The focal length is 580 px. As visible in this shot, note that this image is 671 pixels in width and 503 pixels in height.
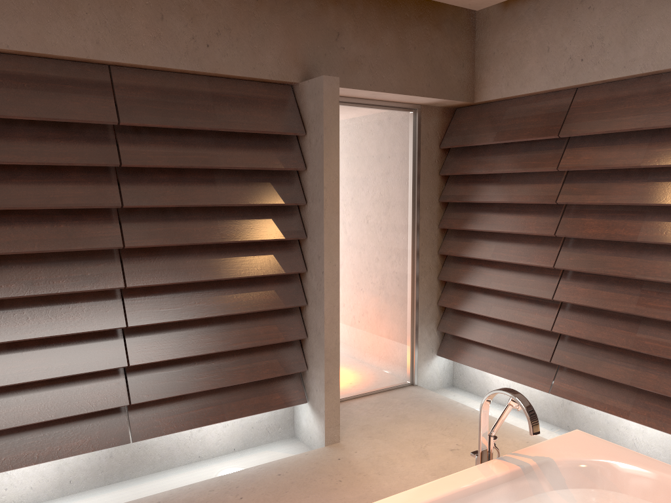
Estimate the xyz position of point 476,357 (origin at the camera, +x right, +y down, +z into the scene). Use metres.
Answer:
(0.97, 0.73, 4.00)

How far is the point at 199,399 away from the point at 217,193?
1077mm

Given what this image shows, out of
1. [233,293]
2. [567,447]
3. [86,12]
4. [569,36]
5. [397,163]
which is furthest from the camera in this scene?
[397,163]

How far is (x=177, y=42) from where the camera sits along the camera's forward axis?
2837 millimetres

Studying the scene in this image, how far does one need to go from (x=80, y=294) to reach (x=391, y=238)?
207 cm

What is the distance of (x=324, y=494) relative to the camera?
8.86 ft

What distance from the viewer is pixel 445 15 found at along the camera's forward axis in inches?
147

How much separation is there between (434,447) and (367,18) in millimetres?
2486

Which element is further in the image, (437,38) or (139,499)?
(437,38)

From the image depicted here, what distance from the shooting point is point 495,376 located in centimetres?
406

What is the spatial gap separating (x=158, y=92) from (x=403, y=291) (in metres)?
2.15

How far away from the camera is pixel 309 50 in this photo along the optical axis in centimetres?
323

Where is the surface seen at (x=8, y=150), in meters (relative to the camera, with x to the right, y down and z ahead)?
(-1.37, -0.43, 2.44)

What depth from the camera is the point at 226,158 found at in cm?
296

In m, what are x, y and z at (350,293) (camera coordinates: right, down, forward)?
(0.10, 0.28, 3.87)

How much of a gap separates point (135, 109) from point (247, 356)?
54.9 inches

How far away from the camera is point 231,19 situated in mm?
2975

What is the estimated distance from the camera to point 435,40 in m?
3.72

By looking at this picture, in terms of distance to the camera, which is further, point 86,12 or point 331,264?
point 331,264

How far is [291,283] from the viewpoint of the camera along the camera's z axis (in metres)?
3.28

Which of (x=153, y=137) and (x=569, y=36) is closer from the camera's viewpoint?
(x=153, y=137)

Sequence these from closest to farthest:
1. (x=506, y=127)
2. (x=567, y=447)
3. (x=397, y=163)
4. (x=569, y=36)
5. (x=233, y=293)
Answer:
(x=567, y=447), (x=233, y=293), (x=569, y=36), (x=506, y=127), (x=397, y=163)

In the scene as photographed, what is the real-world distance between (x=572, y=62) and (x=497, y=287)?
1.42 m
